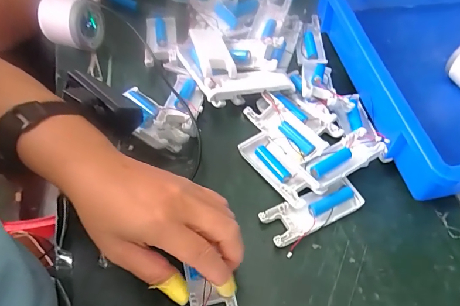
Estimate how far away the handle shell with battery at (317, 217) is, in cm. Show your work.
Endpoints: (273, 240), (364, 199)
Physical span ≈ 10.2 cm
Apparent span = sqrt((364 - 273)^2 + (240 - 199)^2) = 100 px
Focal length ≈ 350 px
Distance = focal length * physical span / apparent span = 350 * 10.2 / 100 = 35.7 cm
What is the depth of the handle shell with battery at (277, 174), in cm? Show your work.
Endpoints: (245, 140), (306, 204)
Physical span ≈ 9.5 cm
Apparent span = sqrt((306 - 245)^2 + (204 - 140)^2) = 88 px
Distance = focal length * physical span / apparent span = 350 * 9.5 / 88 = 37.8 cm
